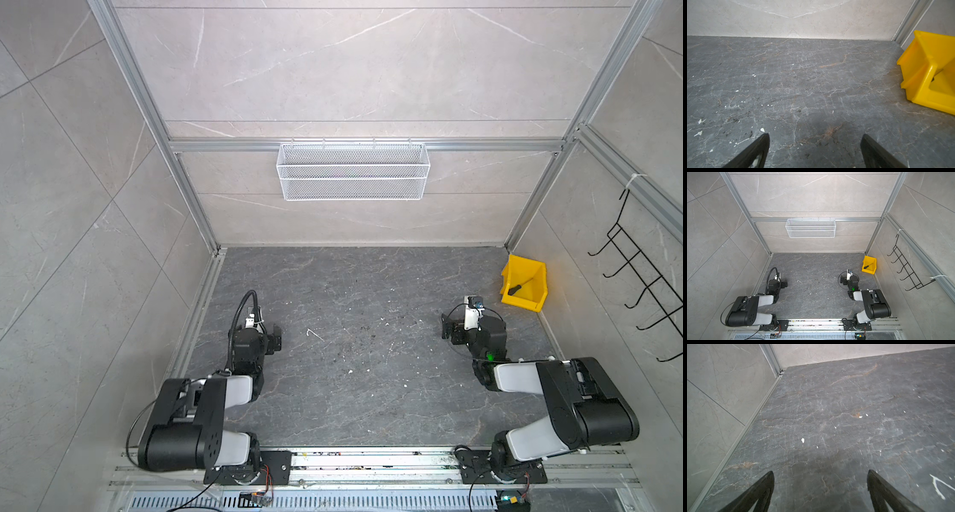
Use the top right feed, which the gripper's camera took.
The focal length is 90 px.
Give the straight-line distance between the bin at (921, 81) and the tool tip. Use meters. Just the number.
0.208
